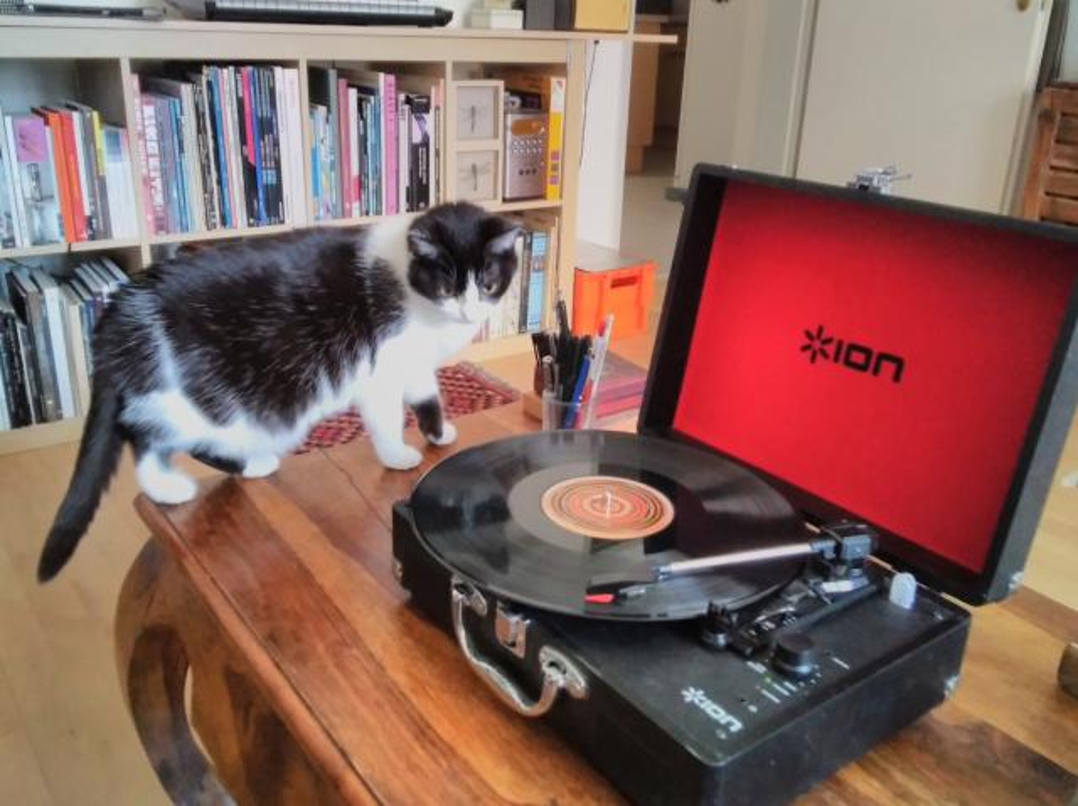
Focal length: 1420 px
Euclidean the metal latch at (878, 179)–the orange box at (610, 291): 5 ft
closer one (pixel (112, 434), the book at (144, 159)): pixel (112, 434)
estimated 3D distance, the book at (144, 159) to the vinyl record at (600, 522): 4 ft
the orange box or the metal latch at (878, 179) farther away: the orange box
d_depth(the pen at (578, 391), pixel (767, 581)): 1 ft
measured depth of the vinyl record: 4 ft
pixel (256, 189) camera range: 7 ft
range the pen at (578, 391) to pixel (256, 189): 4 ft
